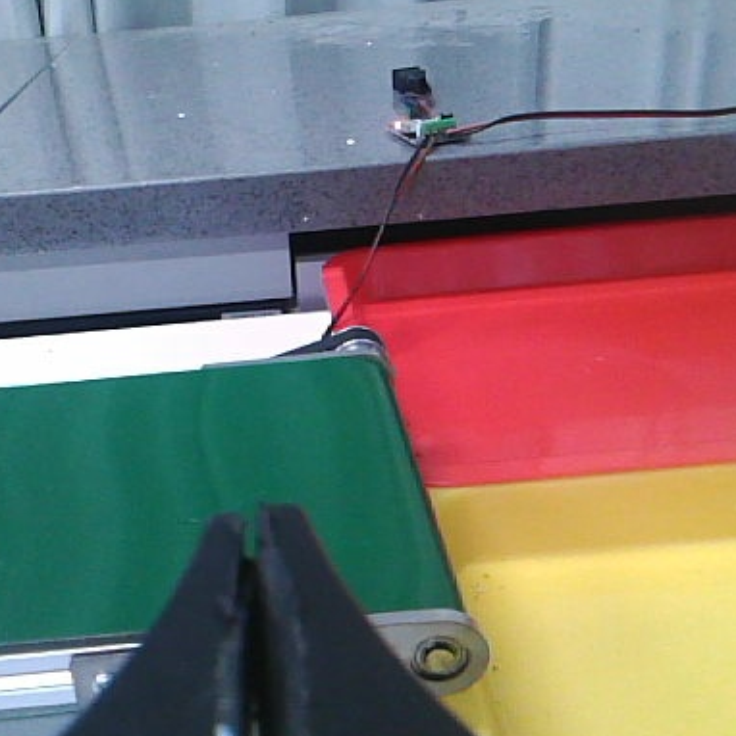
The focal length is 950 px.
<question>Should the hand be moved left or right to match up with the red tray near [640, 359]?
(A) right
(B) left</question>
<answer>(A)</answer>
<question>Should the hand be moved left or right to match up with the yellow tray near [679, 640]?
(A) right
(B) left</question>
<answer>(A)</answer>
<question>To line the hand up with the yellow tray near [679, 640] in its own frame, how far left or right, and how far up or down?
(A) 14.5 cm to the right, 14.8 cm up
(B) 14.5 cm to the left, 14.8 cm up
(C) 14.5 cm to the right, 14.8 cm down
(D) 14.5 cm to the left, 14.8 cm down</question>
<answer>(C)</answer>
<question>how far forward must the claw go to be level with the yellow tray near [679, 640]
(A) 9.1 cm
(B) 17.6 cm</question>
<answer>(B)</answer>
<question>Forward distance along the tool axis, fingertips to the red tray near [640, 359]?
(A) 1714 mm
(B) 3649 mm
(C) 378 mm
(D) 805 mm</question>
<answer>(C)</answer>
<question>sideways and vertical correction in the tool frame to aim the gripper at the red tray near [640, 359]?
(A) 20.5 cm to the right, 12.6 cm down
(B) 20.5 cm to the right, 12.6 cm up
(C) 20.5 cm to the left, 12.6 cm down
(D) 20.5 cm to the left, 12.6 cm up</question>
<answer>(A)</answer>
